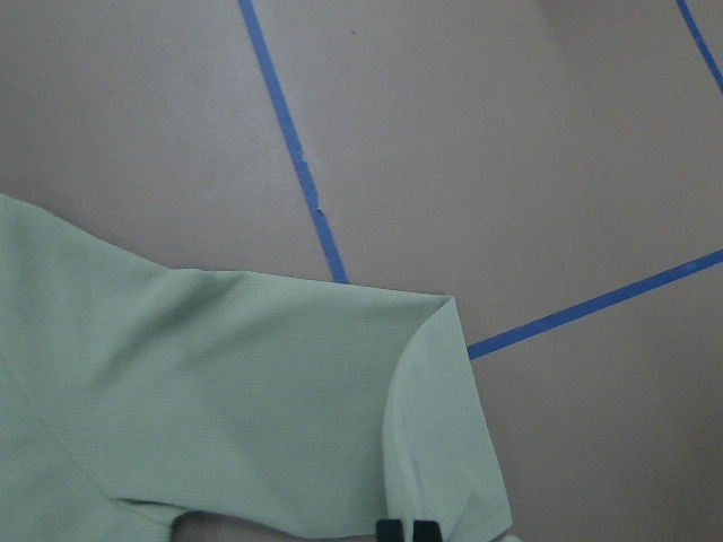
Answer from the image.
**Need depth of the surface at (386, 307) from the camera. Answer in centimeters. Return JSON.**
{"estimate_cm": 36.8}

**Need depth of the surface at (190, 154) from the camera. Answer in centimeters. Return JSON.**
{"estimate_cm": 36.7}

**Need depth of the surface at (649, 178) from the camera. Answer in centimeters. Return JSON.**
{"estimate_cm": 43.5}

**Need depth of the surface at (502, 382) from the camera. Answer in centimeters. Return JSON.**
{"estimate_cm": 37.2}

**Need depth of the surface at (621, 84) from the camera. Answer in centimeters. Return JSON.**
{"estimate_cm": 45.2}

**Need depth of the surface at (36, 386) from the camera. Answer in centimeters. Return JSON.**
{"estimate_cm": 31.0}

**Taking depth into account, what's the distance between the surface at (621, 84) and the surface at (190, 154)? Answer in centimeters. Return JSON.**
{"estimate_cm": 36.4}

**Camera-to-surface at (664, 488) range? Answer in centimeters. Return JSON.**
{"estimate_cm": 37.6}

